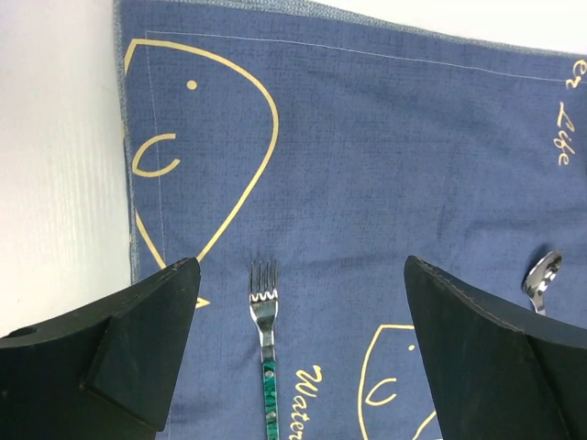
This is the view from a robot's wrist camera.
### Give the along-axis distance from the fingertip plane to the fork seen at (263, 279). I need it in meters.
0.076 meters

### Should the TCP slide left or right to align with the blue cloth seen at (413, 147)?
Right

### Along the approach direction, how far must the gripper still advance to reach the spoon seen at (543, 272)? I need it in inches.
4.6 inches

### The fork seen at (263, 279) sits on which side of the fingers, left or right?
Left

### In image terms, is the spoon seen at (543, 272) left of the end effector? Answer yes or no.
No

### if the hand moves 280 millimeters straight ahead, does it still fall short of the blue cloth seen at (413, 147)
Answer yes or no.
No

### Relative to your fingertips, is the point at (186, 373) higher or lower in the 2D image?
Lower

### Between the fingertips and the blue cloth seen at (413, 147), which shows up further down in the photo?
The fingertips

